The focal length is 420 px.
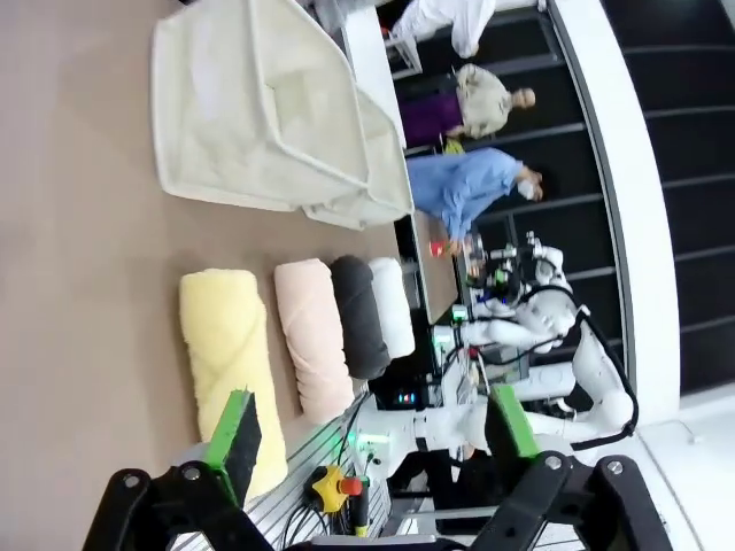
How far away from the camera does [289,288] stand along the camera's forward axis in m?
0.526

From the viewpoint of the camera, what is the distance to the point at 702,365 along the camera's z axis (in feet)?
10.732

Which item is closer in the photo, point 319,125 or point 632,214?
point 319,125

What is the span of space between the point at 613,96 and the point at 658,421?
3.424m

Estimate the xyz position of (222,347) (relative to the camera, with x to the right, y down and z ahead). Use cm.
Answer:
(-12.7, 5.7, 34.9)

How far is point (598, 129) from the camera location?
3598 mm

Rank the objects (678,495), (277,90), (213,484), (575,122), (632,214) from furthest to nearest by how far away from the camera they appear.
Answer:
(575,122)
(632,214)
(678,495)
(277,90)
(213,484)

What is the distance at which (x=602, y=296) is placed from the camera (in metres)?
4.042

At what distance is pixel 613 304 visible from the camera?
399.8 centimetres

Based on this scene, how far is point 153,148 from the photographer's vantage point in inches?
14.41

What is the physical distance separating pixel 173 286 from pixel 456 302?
275.8 centimetres

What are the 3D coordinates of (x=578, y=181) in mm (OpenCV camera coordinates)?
(2268, -1072, 3998)

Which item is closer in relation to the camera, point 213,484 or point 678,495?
point 213,484

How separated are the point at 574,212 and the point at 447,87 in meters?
1.970

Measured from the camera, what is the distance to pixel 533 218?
425.8cm

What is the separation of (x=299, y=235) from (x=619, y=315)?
4428 millimetres

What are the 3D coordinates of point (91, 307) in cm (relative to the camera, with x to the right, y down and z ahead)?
(-21.7, 2.0, 27.9)

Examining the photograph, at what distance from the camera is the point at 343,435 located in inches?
38.98

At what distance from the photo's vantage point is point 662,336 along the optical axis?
3451mm

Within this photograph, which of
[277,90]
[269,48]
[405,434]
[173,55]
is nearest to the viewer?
[173,55]

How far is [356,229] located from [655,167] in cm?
399.2

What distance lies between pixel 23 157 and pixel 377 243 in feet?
2.720

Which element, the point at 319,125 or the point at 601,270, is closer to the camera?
the point at 319,125
